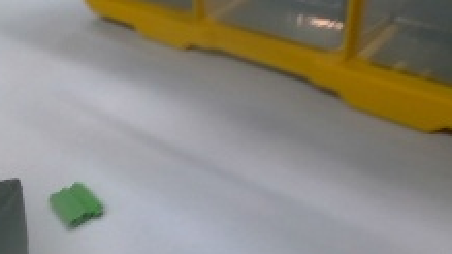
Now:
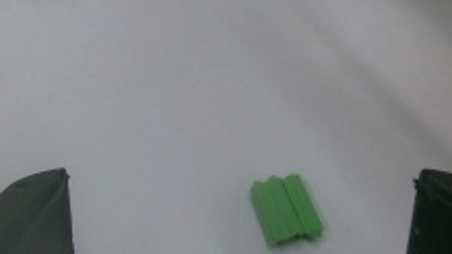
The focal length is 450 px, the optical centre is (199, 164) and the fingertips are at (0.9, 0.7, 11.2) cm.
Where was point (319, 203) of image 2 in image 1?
[97, 193]
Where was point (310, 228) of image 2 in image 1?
[93, 207]
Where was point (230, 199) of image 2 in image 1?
[36, 211]
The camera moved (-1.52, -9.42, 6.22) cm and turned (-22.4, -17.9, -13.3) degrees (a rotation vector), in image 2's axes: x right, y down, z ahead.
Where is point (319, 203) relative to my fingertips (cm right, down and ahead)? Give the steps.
Same point in image 1: (97, 193)
Lens distortion: small
With the camera's turn undone = (97, 193) rotated by (22.4, 17.9, 13.3) degrees = (256, 4)
Disparity in y = 4 - 203 = -199 px
Pixels from centre = 4 - 164 = -160 px
Depth = (focal length * move down - pixels from centre * move ahead) / disparity = (450 * (-9.42) - (-160) * 6.22) / (-199) = (-4239 - (-995.2)) / (-199) = -3243.8 / (-199) = 16.3 cm
Right of the camera = (x - centre x) * depth / focal length = (319 - 199) * 16.3 / 450 = 4.3 cm
Down from the camera = (y - centre y) * depth / focal length = (203 - 164) * 16.3 / 450 = 1.4 cm
Offset = (right, down, depth) - fingertips = (4.3, 1.4, 16.3) - (0.9, 0.7, 11.2) = (3.4, 0.7, 5.1) cm
Would the fingertips close on that exact spot? no
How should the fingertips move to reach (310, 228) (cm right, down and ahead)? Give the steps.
Same point in image 1: (93, 207)
Lens distortion: small
With the camera's turn undone = (93, 207) rotated by (22.4, 17.9, 13.3) degrees = (249, 18)
Disparity in y = 18 - 228 = -210 px
Pixels from centre = 18 - 164 = -146 px
Depth = (focal length * move down - pixels from centre * move ahead) / disparity = (450 * (-9.42) - (-146) * 6.22) / (-210) = (-4239 - (-908.12)) / (-210) = -3330.88 / (-210) = 15.9 cm
Right of the camera = (x - centre x) * depth / focal length = (310 - 199) * 15.9 / 450 = 3.9 cm
Down from the camera = (y - centre y) * depth / focal length = (228 - 164) * 15.9 / 450 = 2.3 cm
Offset = (right, down, depth) - fingertips = (3.9, 2.3, 15.9) - (0.9, 0.7, 11.2) = (3.0, 1.6, 4.7) cm
Would the fingertips close on that exact spot? no
